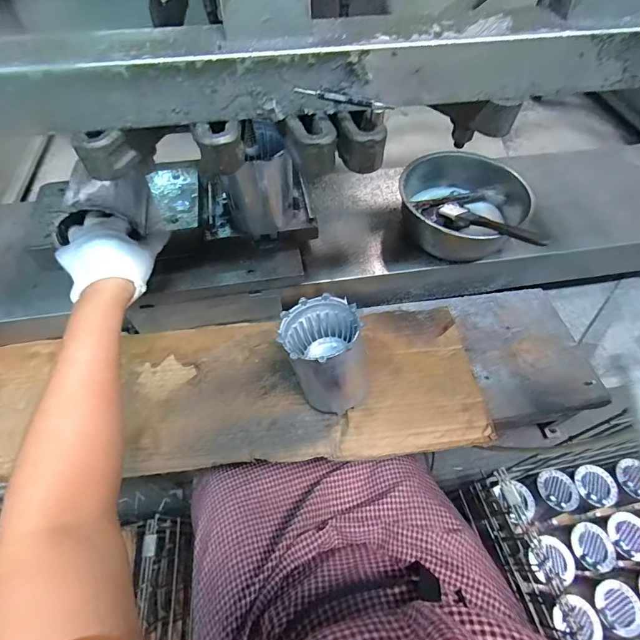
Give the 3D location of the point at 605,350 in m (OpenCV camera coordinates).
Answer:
(0.472, 0.050, 0.617)

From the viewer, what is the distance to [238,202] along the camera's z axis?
479 mm

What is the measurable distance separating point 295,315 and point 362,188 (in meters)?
0.33

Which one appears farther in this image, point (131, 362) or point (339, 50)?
point (131, 362)

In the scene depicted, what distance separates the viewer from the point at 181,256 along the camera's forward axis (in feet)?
1.66

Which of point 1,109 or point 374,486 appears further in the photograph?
point 374,486

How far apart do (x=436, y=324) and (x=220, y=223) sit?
1.130 ft

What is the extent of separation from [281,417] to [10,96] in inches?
15.47

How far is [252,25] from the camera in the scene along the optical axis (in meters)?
0.24

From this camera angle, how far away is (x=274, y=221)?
0.51 meters

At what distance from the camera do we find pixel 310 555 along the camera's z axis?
51.6 centimetres

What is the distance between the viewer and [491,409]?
48.7cm

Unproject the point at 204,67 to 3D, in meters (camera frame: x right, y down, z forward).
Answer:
(-0.072, -0.157, 0.232)

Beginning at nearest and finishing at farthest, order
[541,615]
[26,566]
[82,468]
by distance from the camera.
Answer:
[26,566], [82,468], [541,615]

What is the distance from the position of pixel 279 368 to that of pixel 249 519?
253 millimetres

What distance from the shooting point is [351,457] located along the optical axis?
461 mm

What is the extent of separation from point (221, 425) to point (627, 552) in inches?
33.55

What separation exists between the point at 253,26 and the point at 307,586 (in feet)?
1.80

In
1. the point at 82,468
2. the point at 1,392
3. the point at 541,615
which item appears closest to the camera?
the point at 82,468

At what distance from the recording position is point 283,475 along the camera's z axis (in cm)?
63.4

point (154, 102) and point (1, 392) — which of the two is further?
point (1, 392)

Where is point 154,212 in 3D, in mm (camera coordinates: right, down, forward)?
(-219, -142, 494)

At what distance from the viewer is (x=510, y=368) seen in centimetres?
52.6
